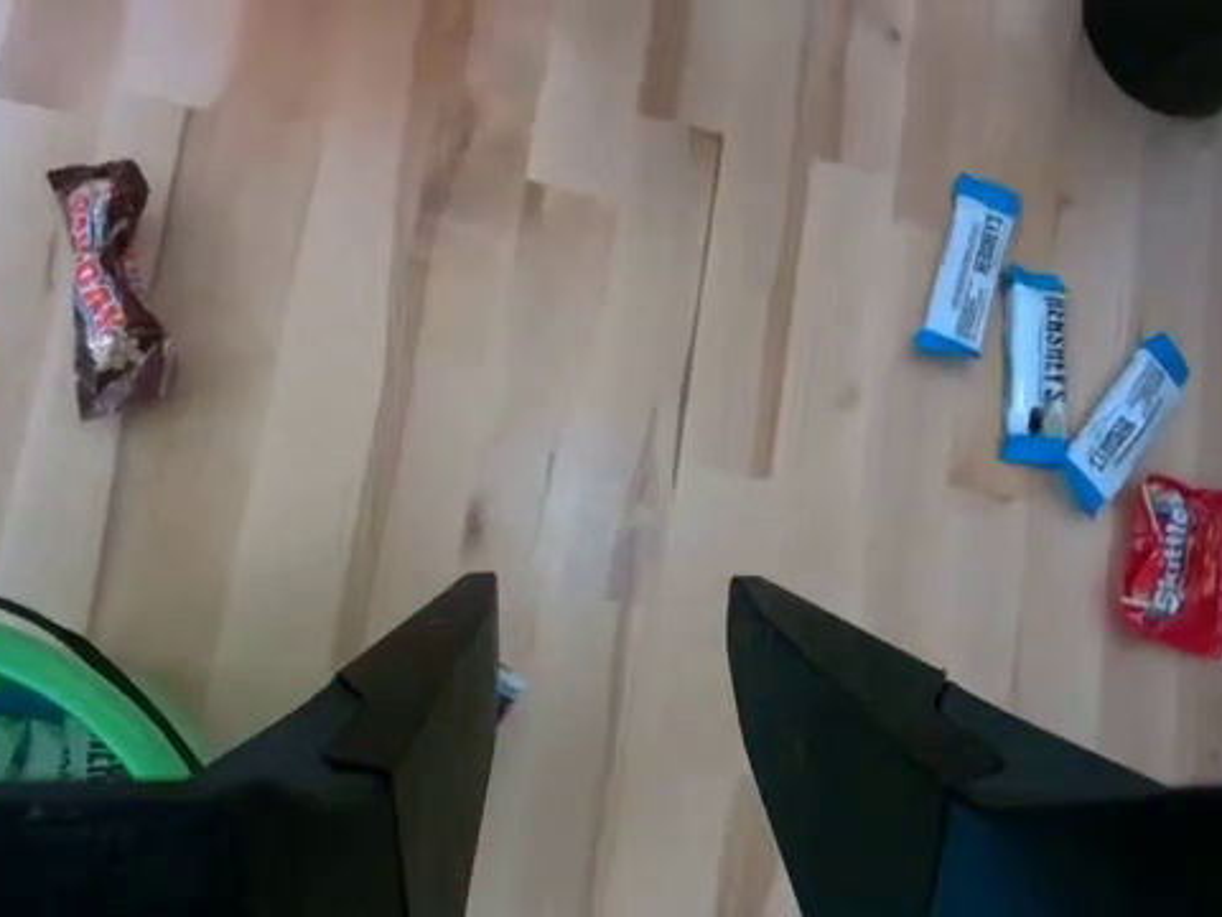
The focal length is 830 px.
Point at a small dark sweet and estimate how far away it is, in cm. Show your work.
Pixel: (123, 345)
Endpoints: (98, 167), (129, 402)
Apparent size = √((129 - 98)² + (402 - 167)²) = 237 px
True size ≈ 9.1 cm
Depth = focal length × true size / apparent size = 830 × 9.1 / 237 = 31.9 cm
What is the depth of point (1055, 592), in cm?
38.6
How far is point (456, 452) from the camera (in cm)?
34.6
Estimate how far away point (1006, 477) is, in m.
0.388
